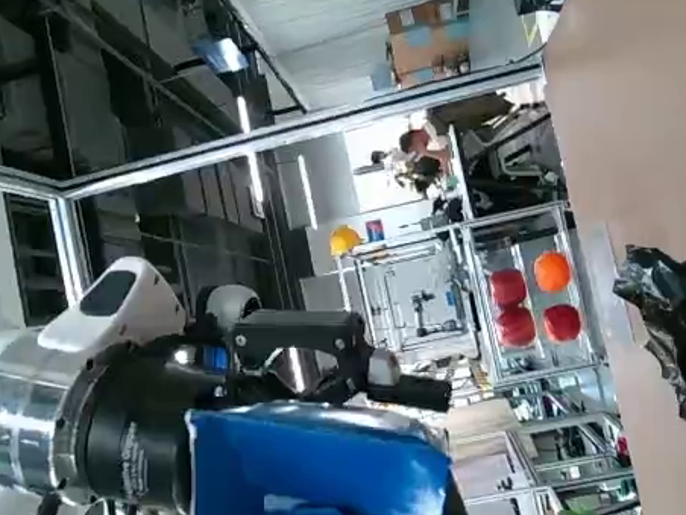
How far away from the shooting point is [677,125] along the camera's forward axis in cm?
68.8

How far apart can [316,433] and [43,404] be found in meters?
0.146

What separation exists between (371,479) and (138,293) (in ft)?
0.577

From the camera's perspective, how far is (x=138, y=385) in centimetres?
23.2

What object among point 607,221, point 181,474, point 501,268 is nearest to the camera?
point 181,474

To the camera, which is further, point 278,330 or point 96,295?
point 278,330

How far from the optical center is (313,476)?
0.118 meters

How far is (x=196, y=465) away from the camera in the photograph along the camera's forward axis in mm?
121

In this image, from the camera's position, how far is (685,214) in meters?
0.712

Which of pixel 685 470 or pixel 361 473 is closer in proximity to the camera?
pixel 361 473

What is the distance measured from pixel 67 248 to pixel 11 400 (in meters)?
1.433

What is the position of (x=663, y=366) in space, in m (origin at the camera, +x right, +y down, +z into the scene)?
(0.462, 0.157, 0.813)

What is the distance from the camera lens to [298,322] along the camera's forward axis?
11.68 inches

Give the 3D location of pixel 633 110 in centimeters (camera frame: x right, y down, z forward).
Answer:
(40.7, -20.6, 80.4)

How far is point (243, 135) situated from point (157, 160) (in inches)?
8.13

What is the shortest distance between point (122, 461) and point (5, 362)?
0.193 ft

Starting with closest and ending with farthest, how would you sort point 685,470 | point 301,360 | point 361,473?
point 361,473 < point 301,360 < point 685,470

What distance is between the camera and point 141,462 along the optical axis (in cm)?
21.9

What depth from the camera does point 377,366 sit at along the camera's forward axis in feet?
0.963

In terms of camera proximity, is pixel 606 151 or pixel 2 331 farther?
pixel 606 151

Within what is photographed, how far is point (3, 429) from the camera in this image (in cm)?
22.0

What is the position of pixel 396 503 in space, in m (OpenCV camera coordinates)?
(0.011, 0.049, 0.115)

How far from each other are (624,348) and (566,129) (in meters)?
0.437
